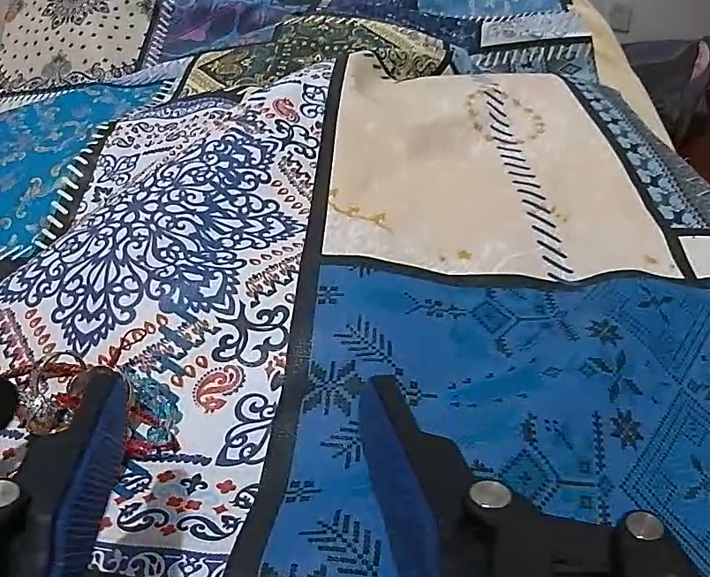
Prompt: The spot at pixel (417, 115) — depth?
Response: around 0.298 m

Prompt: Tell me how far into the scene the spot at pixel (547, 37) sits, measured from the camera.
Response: around 0.492 m

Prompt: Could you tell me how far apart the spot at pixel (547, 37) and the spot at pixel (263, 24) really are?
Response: around 0.346 m

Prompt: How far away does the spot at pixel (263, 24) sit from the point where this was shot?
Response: around 0.618 m

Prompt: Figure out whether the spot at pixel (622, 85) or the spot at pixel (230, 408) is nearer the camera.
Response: the spot at pixel (230, 408)

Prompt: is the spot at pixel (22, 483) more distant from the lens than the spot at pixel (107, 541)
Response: no

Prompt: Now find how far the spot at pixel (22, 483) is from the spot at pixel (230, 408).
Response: around 0.084 m

